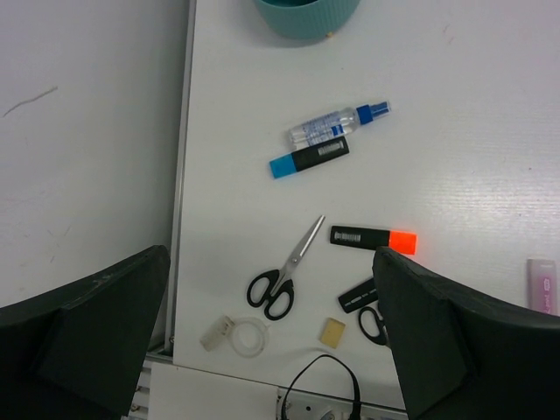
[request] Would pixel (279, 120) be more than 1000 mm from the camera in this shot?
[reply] no
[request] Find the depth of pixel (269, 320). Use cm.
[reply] 46.7 cm
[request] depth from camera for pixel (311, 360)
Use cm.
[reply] 45.1 cm
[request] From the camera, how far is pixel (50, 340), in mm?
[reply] 75 mm
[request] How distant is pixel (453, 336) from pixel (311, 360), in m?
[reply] 0.405 m
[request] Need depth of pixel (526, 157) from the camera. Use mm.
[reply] 393 mm
